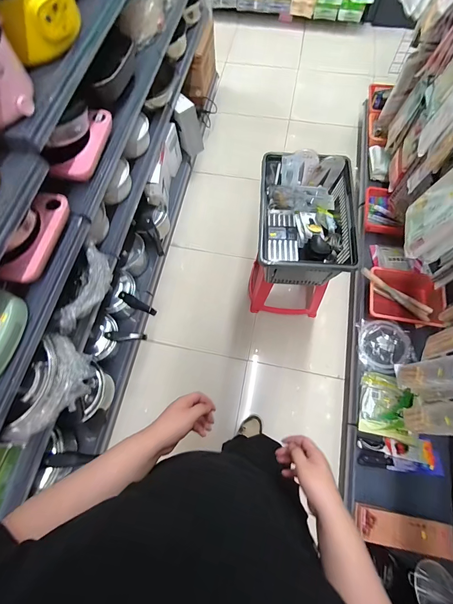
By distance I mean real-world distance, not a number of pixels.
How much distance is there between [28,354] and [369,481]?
4.420 feet

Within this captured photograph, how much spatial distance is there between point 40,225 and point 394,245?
5.266 feet

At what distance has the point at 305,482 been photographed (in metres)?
0.48

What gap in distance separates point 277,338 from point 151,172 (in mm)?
1183

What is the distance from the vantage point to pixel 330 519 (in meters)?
0.44

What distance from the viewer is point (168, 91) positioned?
58.47 inches

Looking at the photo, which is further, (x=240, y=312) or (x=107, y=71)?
(x=240, y=312)

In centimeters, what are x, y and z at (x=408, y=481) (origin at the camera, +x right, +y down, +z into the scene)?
(75.5, 74.5, 120.4)

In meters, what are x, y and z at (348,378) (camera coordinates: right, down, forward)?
(0.605, 0.381, 1.446)

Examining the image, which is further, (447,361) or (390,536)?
(390,536)

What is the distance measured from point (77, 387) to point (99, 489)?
0.65 metres

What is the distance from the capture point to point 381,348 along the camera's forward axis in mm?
1392

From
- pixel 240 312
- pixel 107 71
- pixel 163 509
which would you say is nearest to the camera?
pixel 163 509

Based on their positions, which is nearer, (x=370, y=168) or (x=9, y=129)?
(x=9, y=129)

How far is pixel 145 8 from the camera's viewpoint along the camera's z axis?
1.20 m

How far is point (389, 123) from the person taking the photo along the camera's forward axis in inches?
67.31

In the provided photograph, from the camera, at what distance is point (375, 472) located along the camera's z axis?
120.7cm

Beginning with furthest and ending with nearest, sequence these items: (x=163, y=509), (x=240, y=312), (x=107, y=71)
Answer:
1. (x=240, y=312)
2. (x=107, y=71)
3. (x=163, y=509)

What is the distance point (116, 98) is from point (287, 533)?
1528 millimetres

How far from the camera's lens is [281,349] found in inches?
71.71

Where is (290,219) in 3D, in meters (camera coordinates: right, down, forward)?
(0.246, -0.316, 1.110)

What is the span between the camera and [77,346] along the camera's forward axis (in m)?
1.08

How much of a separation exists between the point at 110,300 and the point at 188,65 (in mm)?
1498
